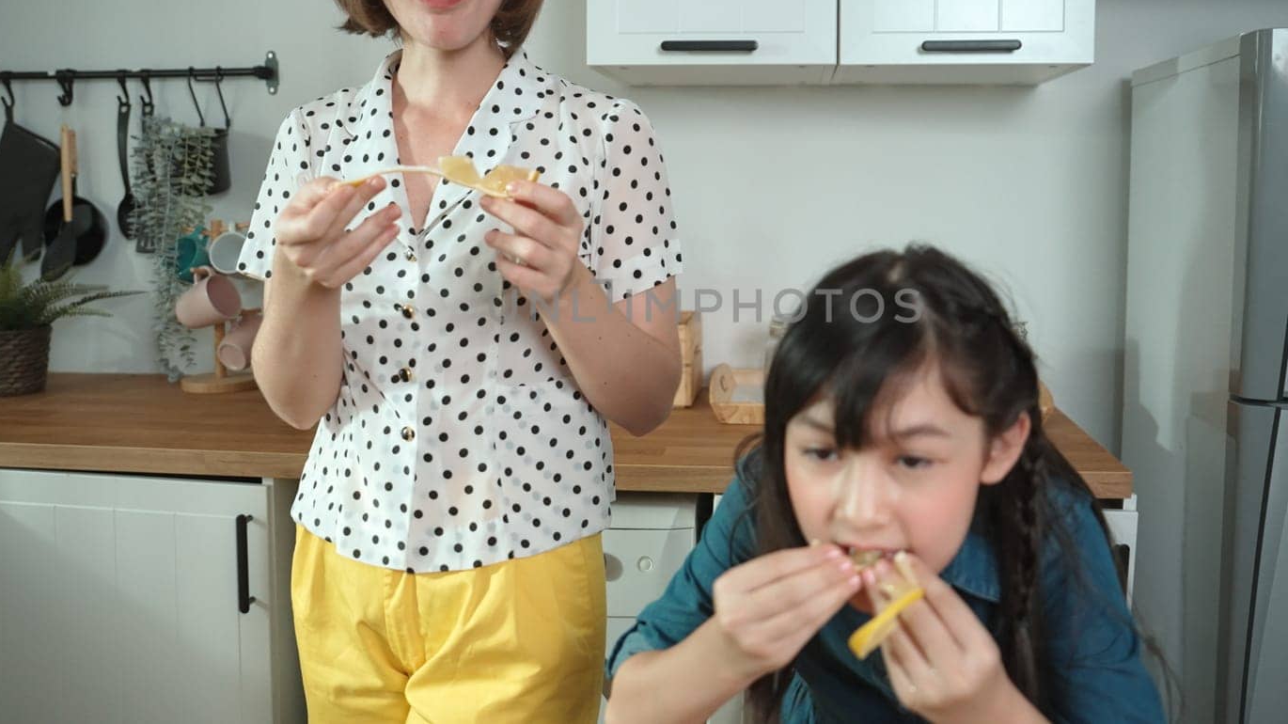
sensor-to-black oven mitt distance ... 2.5 m
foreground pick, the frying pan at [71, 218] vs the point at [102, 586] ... the point at [102, 586]
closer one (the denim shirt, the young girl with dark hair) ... the young girl with dark hair
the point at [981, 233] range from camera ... 2.3 m
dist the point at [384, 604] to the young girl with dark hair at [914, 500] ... 0.5 m
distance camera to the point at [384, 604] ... 1.2 m
